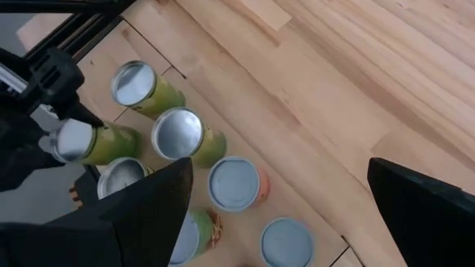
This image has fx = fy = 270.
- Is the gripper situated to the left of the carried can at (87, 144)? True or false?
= false
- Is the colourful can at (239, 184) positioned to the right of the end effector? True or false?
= false
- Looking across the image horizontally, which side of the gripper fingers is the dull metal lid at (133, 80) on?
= left
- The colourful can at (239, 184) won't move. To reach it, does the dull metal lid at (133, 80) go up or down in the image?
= down
